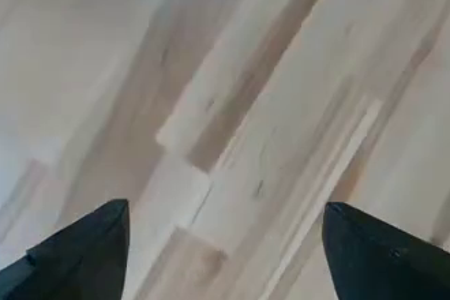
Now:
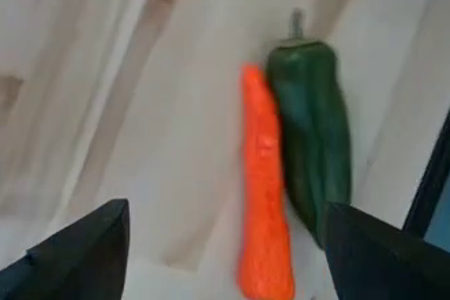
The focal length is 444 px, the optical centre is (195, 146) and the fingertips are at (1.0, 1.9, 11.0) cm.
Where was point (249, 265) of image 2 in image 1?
out of view
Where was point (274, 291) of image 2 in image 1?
out of view
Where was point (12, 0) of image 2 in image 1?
[234, 199]
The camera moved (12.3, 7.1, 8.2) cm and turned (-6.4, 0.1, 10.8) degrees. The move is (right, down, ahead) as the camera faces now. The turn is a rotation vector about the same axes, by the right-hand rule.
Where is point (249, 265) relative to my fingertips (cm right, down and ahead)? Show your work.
Match in image 1: out of view, so can't triangulate
Depth by eye ≈ 26.3 cm
Right of the camera = (x - centre x) · depth / focal length = (249 - 195) · 26.3 / 444 = 3.2 cm
Down from the camera = (y - centre y) · depth / focal length = (265 - 146) · 26.3 / 444 = 7.0 cm
From the fingertips = (right, down, depth) - fingertips = (3.2, 7.0, 26.3) - (1.0, 1.9, 11.0) = (2.2, 5.1, 15.3) cm
Is that point where the fingertips would close? no
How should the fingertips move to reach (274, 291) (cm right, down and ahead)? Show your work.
Match in image 1: out of view, so can't triangulate
Depth by eye ≈ 25.9 cm
Right of the camera = (x - centre x) · depth / focal length = (274 - 195) · 25.9 / 444 = 4.6 cm
Down from the camera = (y - centre y) · depth / focal length = (291 - 146) · 25.9 / 444 = 8.5 cm
From the fingertips = (right, down, depth) - fingertips = (4.6, 8.5, 25.9) - (1.0, 1.9, 11.0) = (3.6, 6.6, 14.9) cm
Is that point where the fingertips would close? no
